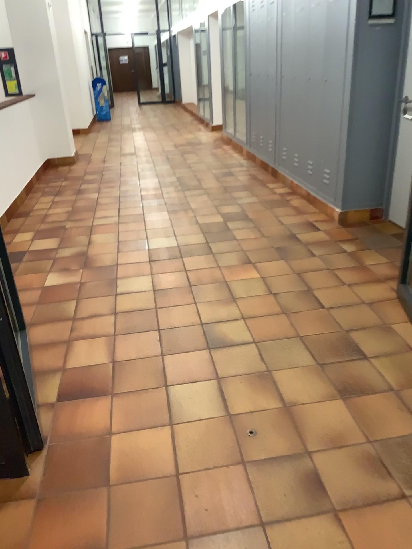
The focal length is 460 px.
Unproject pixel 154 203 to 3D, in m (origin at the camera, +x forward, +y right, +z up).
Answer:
(4.80, -0.53, 0.68)

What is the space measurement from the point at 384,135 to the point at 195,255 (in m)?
1.88

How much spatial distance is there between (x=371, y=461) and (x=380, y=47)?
313 cm

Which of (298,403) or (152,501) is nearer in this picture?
(152,501)

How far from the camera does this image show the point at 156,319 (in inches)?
105

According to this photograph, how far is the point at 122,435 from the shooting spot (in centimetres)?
185

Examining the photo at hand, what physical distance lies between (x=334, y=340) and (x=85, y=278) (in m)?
1.75

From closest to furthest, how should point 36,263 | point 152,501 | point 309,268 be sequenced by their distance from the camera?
point 152,501 < point 309,268 < point 36,263

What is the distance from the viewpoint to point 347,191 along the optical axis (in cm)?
390

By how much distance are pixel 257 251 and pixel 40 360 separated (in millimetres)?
1831

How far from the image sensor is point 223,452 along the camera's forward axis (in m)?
1.74

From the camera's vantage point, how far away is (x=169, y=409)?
77.7 inches

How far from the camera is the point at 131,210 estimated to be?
4641 millimetres

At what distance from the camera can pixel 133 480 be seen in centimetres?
165

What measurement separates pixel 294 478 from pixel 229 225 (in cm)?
274

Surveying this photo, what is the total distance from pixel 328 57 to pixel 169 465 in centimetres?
356

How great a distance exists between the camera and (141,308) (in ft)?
9.13

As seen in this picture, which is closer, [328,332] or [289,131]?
[328,332]

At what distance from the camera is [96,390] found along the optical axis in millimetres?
2117

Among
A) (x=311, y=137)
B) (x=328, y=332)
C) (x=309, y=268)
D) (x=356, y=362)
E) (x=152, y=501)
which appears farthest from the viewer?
(x=311, y=137)

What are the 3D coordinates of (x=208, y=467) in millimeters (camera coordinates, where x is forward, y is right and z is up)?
(1685, 11, -732)

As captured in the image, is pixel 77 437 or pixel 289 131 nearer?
pixel 77 437

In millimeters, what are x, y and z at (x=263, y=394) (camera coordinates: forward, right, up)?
(2029, 261, -559)
